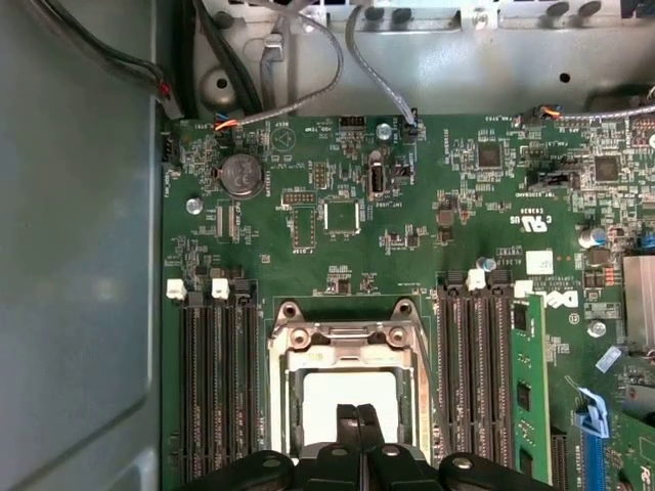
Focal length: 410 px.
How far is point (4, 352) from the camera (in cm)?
10.5
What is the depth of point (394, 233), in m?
0.198
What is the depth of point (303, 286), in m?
0.197
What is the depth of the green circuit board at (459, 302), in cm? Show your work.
True span ≈ 22.4 cm
Edge pixels: (163, 302), (623, 302)
Span in the image = 623 - 163 = 460 px
Depth = focal length * true span / span in the image = 410 * 22.4 / 460 = 20.0 cm
